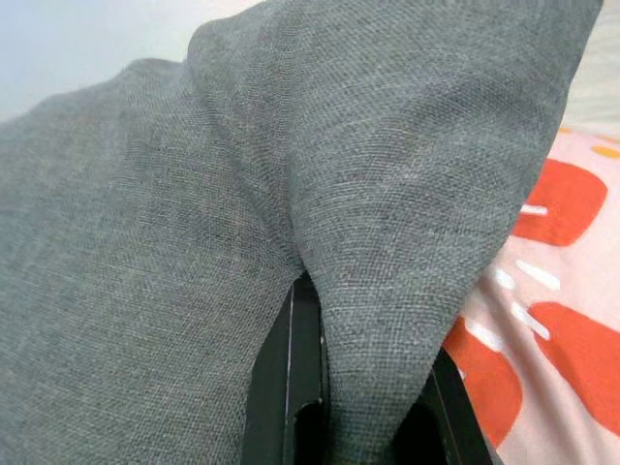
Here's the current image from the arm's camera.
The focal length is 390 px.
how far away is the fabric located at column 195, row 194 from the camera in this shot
4.5 inches

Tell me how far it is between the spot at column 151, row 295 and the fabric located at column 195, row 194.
1.2 inches

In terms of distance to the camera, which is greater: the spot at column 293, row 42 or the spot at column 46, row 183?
the spot at column 46, row 183

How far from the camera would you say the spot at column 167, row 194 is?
4.6 inches

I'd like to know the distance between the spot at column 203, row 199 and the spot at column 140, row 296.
1.2 inches

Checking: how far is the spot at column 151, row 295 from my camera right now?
4.1 inches

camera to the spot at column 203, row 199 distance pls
4.4 inches

